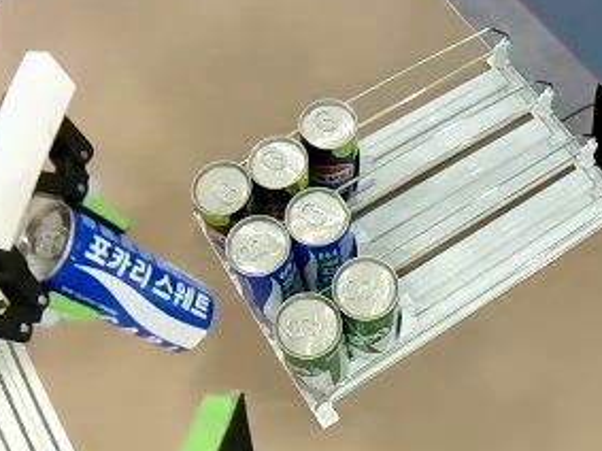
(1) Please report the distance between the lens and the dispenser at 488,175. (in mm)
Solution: 761 mm or so.
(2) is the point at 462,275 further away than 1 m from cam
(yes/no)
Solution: No
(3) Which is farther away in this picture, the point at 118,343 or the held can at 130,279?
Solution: The point at 118,343 is further.
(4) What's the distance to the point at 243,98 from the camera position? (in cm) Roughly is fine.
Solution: About 83 cm.
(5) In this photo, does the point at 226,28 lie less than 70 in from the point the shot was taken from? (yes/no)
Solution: Yes
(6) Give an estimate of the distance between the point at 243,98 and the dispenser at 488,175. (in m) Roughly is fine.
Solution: About 0.28 m apart.
